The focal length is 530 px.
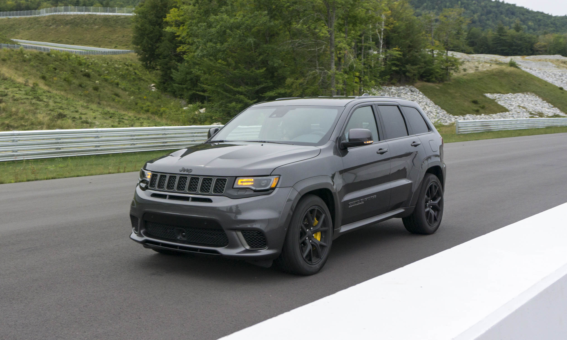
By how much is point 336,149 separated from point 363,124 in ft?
2.97

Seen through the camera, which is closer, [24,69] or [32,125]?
[32,125]

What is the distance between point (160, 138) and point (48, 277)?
15042 millimetres

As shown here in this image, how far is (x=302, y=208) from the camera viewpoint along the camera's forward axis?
512 centimetres

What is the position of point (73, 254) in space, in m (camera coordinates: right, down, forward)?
(-2.41, 0.97, 6.08)

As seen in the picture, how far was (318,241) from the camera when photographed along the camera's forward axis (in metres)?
5.39

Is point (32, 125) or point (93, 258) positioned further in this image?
point (32, 125)

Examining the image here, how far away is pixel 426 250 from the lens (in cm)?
645

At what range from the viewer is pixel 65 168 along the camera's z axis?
49.9 ft

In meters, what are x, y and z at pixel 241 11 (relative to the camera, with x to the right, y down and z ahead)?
(-3.62, -13.53, 45.34)

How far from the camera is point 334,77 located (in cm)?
4103

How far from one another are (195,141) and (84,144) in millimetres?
4416

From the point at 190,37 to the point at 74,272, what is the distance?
51336mm

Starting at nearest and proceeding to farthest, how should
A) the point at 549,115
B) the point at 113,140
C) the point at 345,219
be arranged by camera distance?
1. the point at 345,219
2. the point at 113,140
3. the point at 549,115

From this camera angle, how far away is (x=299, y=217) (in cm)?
509

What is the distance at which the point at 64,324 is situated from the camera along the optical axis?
12.9 feet

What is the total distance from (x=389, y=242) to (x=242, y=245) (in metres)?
2.67

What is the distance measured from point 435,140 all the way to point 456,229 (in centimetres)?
132

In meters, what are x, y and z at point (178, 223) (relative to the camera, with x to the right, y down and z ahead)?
(-1.00, 0.50, 5.03)

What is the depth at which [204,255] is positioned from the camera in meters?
5.08

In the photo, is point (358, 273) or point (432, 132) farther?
point (432, 132)

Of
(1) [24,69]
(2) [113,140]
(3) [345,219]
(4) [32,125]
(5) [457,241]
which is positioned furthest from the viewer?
(1) [24,69]

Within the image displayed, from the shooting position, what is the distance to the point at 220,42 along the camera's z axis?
43.5 metres
